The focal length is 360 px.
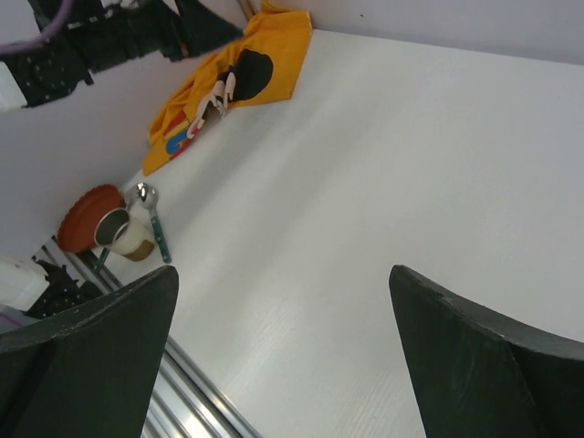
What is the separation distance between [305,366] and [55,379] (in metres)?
0.43

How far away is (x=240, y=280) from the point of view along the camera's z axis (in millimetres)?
571

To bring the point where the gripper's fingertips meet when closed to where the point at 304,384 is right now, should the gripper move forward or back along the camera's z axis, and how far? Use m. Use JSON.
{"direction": "forward", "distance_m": 0.311}

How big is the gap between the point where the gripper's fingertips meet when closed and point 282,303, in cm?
38.8

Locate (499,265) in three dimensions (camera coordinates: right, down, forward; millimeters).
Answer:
(258, 55, 440)

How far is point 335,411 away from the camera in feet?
1.41

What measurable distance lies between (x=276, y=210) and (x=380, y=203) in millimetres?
174

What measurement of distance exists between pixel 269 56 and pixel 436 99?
42.2 centimetres

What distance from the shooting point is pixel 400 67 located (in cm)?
67.3

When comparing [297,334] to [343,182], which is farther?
[343,182]

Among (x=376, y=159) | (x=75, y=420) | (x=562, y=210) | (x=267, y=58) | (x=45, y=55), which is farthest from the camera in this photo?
(x=267, y=58)

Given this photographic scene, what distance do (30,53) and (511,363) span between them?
1.695ft

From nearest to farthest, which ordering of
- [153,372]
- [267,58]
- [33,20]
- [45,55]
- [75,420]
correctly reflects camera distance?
[75,420] → [153,372] → [45,55] → [33,20] → [267,58]

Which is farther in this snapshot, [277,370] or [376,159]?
[376,159]

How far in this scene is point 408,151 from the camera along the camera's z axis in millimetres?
572

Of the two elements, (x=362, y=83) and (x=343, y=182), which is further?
(x=362, y=83)

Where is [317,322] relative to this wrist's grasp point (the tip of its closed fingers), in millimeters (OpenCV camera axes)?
(38, 118, 343)

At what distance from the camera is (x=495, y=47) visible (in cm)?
61.0

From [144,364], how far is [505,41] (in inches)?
28.17

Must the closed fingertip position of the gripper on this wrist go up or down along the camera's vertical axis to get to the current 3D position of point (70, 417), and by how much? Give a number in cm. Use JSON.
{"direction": "down", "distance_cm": 2.4}

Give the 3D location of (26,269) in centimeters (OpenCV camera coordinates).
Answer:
(-37.1, 6.7, 49.4)

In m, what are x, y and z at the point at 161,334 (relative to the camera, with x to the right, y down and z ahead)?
(-0.049, 0.042, 0.132)

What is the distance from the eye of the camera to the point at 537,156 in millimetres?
490

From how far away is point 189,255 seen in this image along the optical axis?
25.10 inches

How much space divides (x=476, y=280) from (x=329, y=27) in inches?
25.95

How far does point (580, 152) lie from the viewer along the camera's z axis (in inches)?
18.53

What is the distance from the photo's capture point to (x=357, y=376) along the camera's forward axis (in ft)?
1.44
